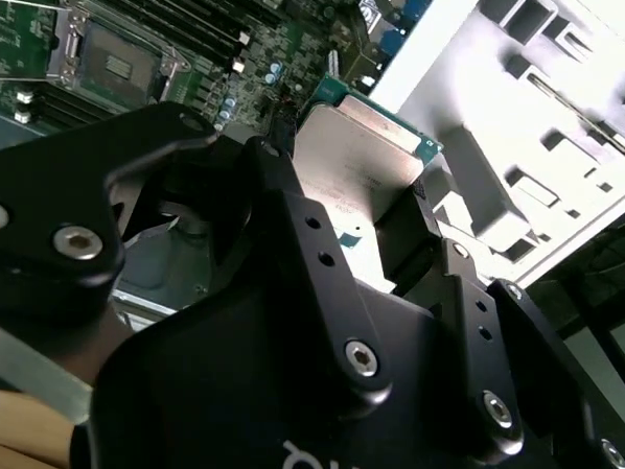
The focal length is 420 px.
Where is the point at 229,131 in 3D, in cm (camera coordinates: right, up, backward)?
(-7.5, 9.4, -37.7)

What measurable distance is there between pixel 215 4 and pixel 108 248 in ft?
0.997

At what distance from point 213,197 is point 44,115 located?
0.349 meters

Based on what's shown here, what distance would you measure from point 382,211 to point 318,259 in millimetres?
78

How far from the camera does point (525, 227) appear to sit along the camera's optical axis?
0.925ft

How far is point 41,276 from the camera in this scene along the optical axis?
0.057 m

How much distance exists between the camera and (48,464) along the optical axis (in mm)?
1164

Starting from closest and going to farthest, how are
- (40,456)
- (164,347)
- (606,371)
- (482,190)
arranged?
(164,347) → (482,190) → (40,456) → (606,371)

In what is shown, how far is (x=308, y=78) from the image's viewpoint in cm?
34.4

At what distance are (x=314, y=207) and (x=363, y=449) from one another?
5.2cm

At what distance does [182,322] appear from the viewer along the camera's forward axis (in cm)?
6.8

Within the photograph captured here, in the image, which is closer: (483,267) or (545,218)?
(545,218)

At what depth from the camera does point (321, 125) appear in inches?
5.26

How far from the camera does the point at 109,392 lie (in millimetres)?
57

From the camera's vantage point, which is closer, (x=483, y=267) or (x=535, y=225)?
(x=535, y=225)

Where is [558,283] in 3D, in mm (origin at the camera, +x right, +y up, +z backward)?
(955, -191, -1589)

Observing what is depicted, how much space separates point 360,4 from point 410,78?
14.2cm

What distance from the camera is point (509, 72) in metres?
0.346

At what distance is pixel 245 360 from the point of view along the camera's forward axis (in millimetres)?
67

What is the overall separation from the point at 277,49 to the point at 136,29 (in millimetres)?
111

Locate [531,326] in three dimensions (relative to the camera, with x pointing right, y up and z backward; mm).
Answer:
(61, -26, -114)

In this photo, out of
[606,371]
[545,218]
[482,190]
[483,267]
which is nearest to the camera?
[482,190]

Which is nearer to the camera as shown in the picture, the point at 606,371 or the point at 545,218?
the point at 545,218
